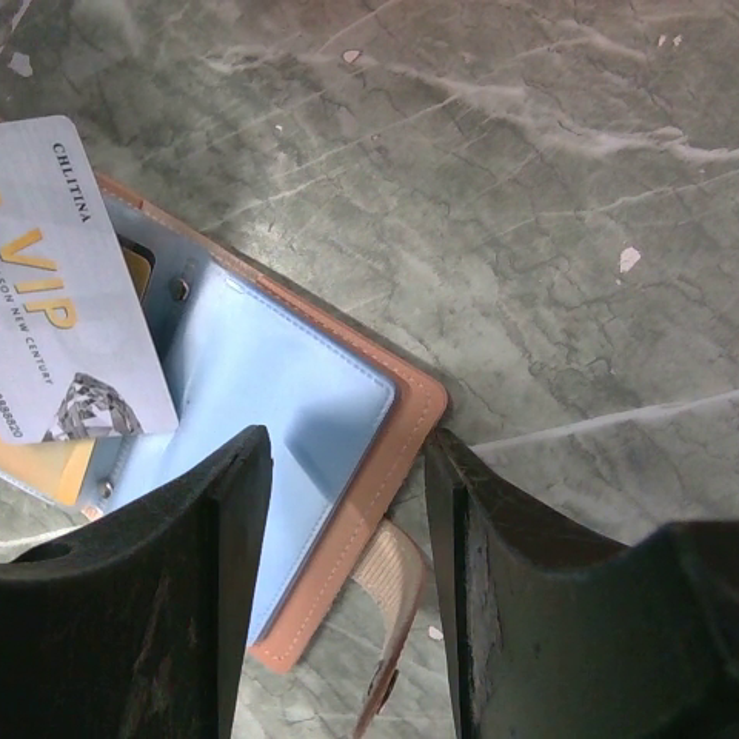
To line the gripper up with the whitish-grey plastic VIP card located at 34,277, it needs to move 3.1 inches left.
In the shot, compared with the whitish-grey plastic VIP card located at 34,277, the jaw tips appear lower.
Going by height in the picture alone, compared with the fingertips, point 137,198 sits higher.
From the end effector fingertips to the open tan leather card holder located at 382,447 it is 0.3 inches.
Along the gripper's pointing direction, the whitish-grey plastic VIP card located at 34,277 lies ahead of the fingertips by 1.1 inches.
